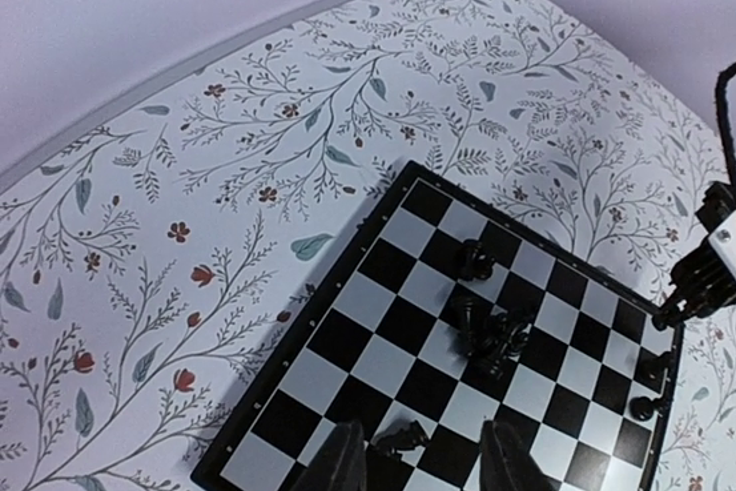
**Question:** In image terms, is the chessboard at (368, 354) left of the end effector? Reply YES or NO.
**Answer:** YES

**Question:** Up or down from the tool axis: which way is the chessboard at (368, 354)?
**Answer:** It's down in the gripper's frame.

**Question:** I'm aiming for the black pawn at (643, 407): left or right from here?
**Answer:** I'd say right.

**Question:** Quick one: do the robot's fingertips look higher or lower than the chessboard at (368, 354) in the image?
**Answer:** In the image, the robot's fingertips appear lower than the chessboard at (368, 354).

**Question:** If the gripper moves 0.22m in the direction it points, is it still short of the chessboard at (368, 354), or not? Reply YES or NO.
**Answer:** NO

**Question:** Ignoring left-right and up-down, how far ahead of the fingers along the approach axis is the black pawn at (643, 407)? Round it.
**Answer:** 5in more.

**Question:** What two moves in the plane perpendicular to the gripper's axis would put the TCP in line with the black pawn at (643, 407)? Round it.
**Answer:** You'd move 6in right and 7in down.

